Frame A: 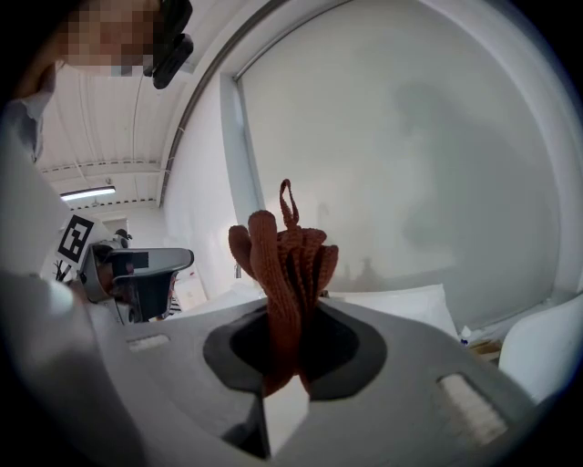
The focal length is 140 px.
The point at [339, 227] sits 56 centimeters from the camera.
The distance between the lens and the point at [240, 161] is 81 centimeters.
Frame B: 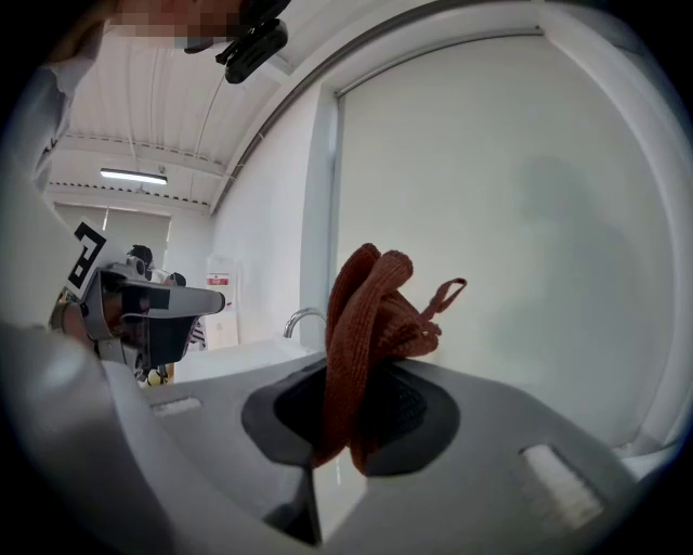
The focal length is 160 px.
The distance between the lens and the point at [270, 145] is 125 centimeters.
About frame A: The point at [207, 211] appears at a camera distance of 96 centimeters.
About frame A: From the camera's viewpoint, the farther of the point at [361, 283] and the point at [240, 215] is the point at [240, 215].
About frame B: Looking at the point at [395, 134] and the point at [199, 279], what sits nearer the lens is the point at [395, 134].
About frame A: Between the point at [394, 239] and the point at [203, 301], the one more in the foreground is the point at [394, 239].
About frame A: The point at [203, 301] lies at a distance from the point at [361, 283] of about 151 centimeters.
